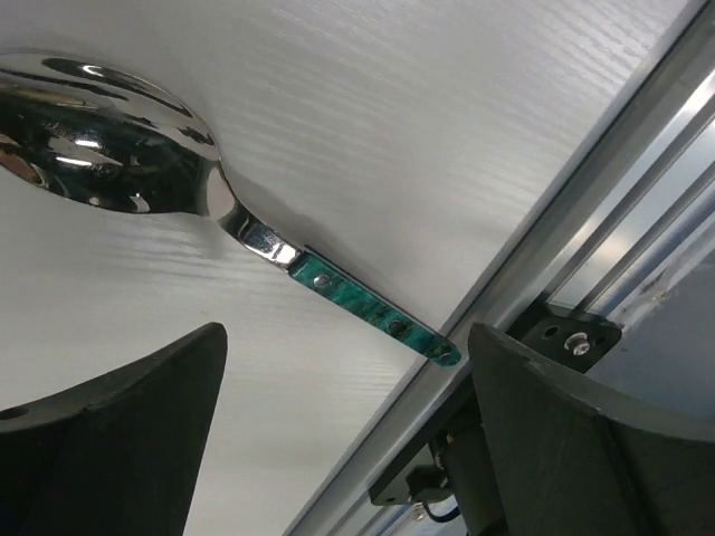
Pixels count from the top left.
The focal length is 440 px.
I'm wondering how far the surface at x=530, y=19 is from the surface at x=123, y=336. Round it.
About 0.18 metres apart.

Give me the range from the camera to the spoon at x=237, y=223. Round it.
I'd say 0.14 metres.

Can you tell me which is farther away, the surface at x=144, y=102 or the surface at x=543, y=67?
The surface at x=543, y=67 sits farther back.

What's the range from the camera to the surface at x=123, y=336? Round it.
Close to 0.17 metres.

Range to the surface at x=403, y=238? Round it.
That's 0.17 metres.

